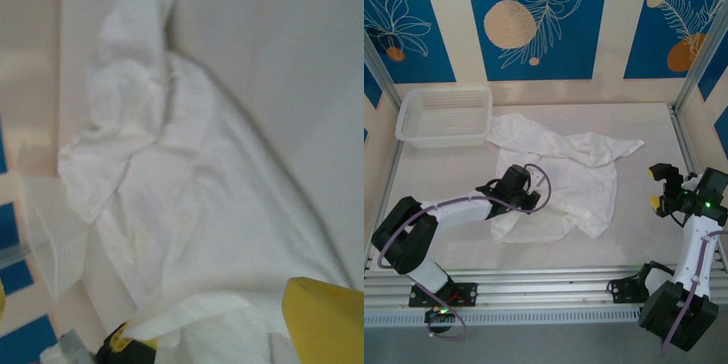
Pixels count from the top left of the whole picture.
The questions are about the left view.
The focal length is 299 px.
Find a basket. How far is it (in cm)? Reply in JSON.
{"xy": [45, 227], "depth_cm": 66.3}
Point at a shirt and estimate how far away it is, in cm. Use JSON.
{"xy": [186, 197], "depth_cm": 35.6}
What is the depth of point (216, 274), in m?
0.340
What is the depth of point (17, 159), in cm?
73.2
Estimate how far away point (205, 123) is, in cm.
30.2
